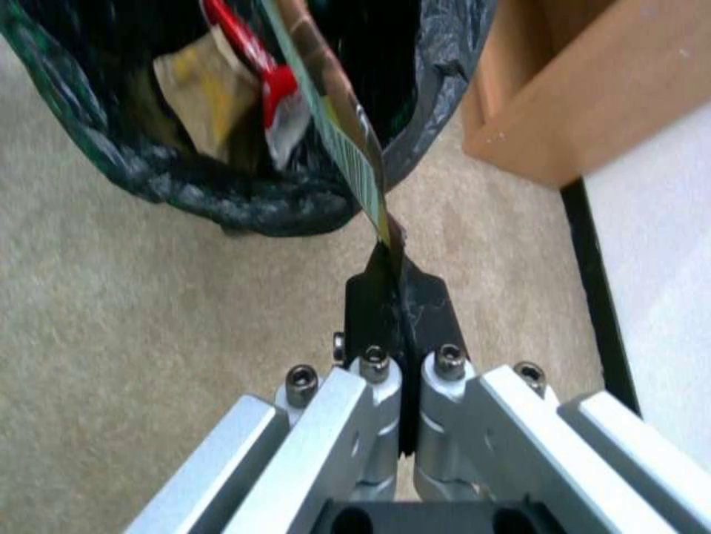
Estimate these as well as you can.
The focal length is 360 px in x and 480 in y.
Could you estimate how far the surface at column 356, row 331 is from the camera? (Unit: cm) Depth: 10.7 cm.
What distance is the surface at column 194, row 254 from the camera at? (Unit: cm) Approximately 38.6 cm.
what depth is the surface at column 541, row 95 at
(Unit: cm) It's roughly 57.0 cm from the lens.
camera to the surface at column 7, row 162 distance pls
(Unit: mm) Somewhere near 324 mm.
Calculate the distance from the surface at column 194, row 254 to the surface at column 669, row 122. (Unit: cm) Best guess: 81.7 cm.
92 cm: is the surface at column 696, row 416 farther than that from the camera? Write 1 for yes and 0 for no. 0
